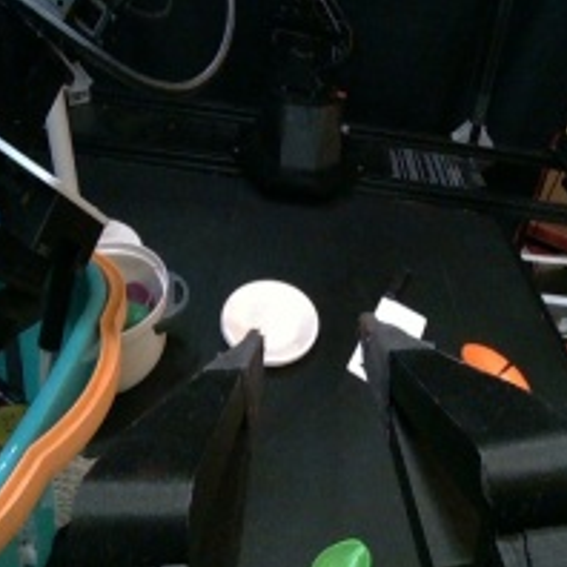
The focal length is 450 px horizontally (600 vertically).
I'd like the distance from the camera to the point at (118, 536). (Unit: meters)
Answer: 0.060 meters
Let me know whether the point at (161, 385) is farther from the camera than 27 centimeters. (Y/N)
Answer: Y
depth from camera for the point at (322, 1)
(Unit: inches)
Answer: 25.2 inches
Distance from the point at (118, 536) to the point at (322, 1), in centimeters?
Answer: 67.2 centimeters
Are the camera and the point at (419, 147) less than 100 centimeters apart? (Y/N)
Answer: Y
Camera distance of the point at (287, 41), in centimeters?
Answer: 65.9 centimeters
